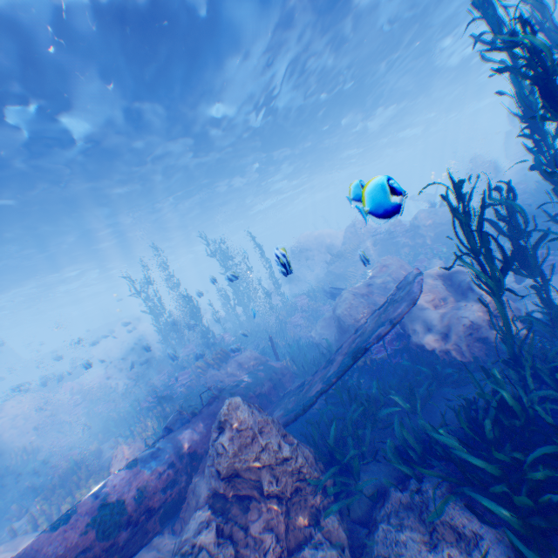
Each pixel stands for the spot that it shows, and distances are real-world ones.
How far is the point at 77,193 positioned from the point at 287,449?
18.2 metres

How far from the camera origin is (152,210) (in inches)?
942

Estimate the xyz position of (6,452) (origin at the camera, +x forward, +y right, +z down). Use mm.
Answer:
(14141, -13809, 8816)

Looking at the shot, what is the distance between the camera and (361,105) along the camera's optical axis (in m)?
22.6

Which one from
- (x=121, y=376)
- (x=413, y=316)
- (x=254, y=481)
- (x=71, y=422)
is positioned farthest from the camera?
(x=121, y=376)

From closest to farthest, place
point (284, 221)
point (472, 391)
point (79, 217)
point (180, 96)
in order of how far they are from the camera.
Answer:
point (472, 391) → point (180, 96) → point (79, 217) → point (284, 221)

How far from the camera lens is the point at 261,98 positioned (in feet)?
50.6

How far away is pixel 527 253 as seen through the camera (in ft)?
17.5

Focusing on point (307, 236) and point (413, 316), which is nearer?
point (413, 316)

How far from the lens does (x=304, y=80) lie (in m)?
15.6

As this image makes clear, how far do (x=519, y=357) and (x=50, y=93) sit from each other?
1498 centimetres

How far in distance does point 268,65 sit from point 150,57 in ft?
18.3

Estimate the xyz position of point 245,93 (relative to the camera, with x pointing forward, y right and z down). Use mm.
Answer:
(14312, -1722, -9504)

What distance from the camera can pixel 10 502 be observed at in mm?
10805

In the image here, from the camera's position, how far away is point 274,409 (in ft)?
26.8

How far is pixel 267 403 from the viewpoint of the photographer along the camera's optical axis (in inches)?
345

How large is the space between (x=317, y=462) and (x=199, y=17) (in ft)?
43.6

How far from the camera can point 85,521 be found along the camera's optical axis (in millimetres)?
4410

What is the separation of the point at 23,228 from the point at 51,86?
38.8 ft

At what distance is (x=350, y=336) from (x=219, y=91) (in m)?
12.8

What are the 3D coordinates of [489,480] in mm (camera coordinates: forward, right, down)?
(3838, 2896, 2776)

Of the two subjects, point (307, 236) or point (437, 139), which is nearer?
point (307, 236)

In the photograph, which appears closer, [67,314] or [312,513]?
[312,513]
